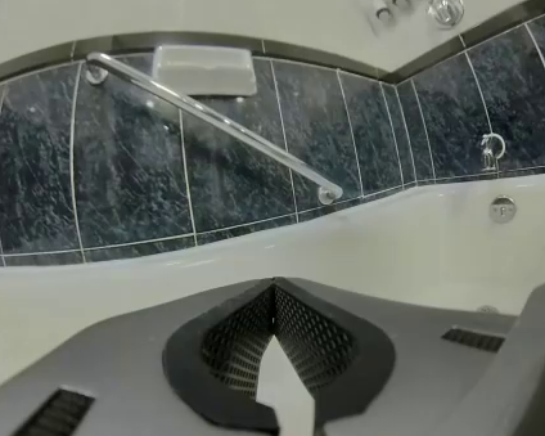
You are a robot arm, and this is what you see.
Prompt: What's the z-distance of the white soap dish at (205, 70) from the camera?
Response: 285 millimeters

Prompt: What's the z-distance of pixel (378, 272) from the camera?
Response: 482 millimeters

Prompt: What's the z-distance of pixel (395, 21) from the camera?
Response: 448 millimeters

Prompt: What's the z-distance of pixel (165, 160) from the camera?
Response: 331 millimeters

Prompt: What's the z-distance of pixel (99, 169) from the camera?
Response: 282 millimeters

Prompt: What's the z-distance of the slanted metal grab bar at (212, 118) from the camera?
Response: 283 millimeters

